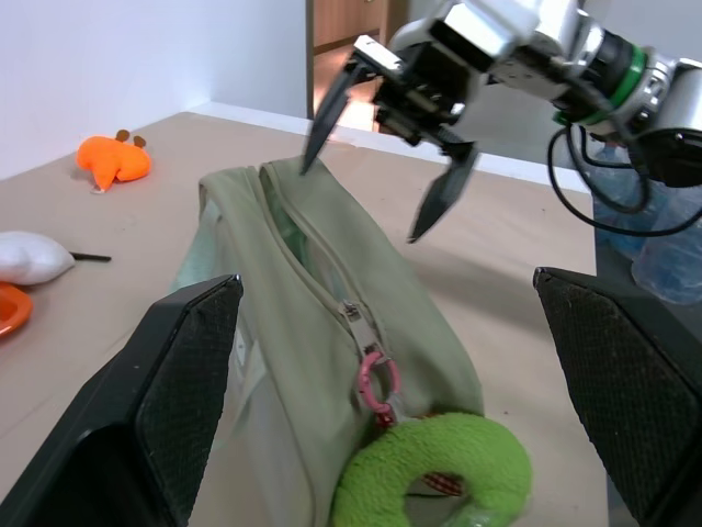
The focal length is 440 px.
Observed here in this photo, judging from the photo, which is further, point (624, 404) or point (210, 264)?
point (210, 264)

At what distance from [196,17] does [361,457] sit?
0.896 meters

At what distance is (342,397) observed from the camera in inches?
7.79

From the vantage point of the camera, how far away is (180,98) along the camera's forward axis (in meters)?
0.837

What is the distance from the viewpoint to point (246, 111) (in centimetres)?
86.5

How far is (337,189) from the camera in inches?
10.82

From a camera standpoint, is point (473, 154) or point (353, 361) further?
point (473, 154)

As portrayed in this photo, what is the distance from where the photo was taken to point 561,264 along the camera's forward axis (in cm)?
48.2

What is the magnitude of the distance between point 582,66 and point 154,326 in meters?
0.322

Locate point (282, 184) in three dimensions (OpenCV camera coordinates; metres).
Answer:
(-0.045, -0.050, 0.270)

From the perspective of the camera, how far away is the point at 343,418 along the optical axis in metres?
0.193

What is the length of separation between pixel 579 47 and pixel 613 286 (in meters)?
0.273

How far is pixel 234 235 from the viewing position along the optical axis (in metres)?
0.235

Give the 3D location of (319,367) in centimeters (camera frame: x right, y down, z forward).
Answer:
(-1.7, 4.8, 20.3)

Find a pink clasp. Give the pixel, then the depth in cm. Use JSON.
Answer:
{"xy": [375, 380], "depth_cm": 21.1}

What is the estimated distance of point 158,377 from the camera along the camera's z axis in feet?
0.204

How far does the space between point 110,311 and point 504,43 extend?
375 millimetres

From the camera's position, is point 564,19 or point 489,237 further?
point 489,237
